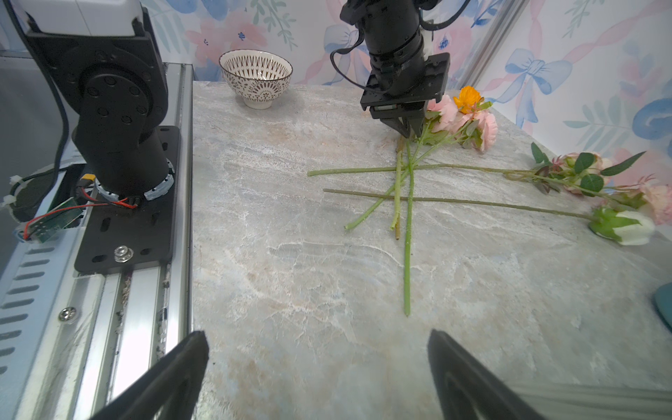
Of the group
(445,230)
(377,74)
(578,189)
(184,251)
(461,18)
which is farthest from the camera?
(461,18)

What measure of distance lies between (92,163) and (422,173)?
0.402 meters

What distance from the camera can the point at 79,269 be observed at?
196 millimetres

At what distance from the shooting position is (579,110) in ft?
1.602

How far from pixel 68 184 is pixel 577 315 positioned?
0.571 m

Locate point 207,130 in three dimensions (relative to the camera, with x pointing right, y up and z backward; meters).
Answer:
(-0.164, 0.109, -0.349)

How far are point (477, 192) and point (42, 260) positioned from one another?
1.698 ft

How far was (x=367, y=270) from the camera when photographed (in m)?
0.250

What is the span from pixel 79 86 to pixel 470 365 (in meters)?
0.265

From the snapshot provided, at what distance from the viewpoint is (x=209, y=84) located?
432 mm

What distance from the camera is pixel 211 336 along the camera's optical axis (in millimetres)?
189

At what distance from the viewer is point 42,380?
0.156 meters

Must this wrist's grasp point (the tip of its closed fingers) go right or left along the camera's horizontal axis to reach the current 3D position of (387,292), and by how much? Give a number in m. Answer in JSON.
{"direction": "right", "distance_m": 0.071}

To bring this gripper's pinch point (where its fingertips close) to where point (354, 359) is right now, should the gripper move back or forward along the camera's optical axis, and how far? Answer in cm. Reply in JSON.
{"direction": "forward", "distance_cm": 10.2}

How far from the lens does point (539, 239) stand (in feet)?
1.078

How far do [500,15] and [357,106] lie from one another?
449mm

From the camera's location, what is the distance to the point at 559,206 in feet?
1.262

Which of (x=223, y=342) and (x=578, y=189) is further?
(x=578, y=189)

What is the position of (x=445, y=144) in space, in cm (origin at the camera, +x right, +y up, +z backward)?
(24.0, 11.5, -44.5)

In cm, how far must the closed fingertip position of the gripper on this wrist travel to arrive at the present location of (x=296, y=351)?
11.5

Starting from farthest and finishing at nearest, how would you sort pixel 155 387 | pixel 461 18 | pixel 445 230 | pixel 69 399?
pixel 461 18
pixel 445 230
pixel 69 399
pixel 155 387

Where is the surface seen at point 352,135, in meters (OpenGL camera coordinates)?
(0.059, 0.121, -0.409)

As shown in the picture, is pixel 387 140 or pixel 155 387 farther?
pixel 387 140

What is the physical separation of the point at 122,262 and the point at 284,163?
0.204 metres

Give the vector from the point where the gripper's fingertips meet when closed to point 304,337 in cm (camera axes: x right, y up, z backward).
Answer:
(-1.0, -5.1, -10.6)

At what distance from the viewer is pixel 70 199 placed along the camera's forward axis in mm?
232

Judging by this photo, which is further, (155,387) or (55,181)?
(55,181)
